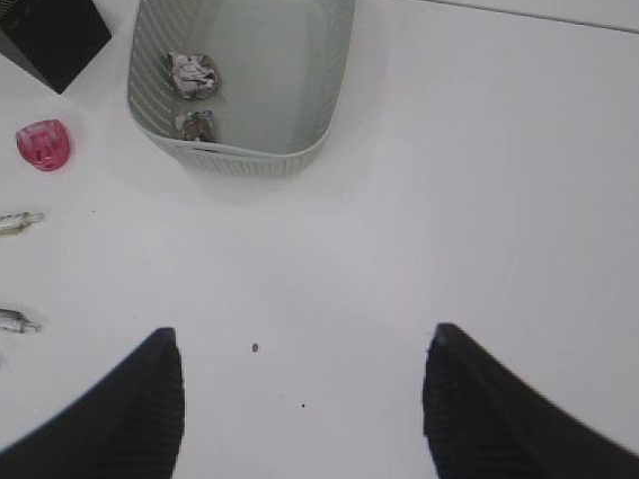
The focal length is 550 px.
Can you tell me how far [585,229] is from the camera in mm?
474

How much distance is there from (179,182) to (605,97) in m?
0.382

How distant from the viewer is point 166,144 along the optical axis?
1.261 ft

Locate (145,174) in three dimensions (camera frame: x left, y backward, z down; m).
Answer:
(0.148, -0.468, -0.056)

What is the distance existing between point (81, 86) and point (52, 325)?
0.207 meters

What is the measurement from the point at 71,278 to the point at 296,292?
183mm

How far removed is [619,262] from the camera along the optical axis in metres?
0.470

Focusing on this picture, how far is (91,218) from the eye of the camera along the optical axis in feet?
1.501

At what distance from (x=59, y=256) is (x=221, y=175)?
147 mm

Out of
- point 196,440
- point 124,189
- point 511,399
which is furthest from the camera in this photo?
point 124,189

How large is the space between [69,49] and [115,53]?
1.78 inches

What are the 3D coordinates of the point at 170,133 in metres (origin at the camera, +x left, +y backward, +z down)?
(0.126, -0.464, -0.090)

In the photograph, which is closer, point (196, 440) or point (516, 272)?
point (196, 440)

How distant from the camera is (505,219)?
1.551 ft

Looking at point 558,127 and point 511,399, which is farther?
point 558,127

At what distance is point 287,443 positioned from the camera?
430 millimetres

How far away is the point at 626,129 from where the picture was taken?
49.4cm

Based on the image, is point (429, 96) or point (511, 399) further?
point (429, 96)

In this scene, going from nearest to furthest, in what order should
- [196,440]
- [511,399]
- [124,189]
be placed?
[511,399], [196,440], [124,189]

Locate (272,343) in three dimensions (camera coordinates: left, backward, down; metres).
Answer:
(0.038, -0.444, 0.083)

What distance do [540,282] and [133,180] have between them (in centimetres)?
35.0

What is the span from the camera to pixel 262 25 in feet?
1.632

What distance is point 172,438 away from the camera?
0.109 m
